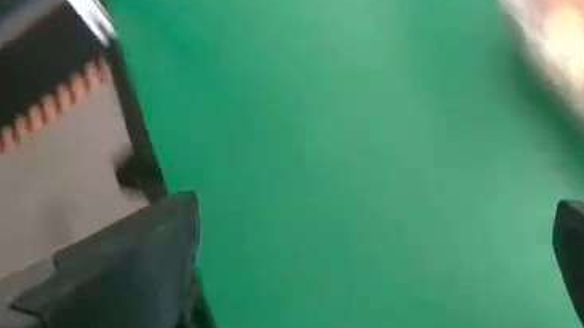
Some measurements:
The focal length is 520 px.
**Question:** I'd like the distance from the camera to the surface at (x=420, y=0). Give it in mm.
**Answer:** Close to 389 millimeters.

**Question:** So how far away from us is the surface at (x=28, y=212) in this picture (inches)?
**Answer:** 66.4 inches, roughly.

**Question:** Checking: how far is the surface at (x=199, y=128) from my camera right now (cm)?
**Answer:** About 43.8 centimeters.

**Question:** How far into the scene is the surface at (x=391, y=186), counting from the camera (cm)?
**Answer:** Approximately 35.3 centimeters.

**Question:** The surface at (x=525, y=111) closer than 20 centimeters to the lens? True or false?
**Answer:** false

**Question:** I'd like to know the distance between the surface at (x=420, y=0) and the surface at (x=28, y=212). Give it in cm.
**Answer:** roughly 161.2 centimeters

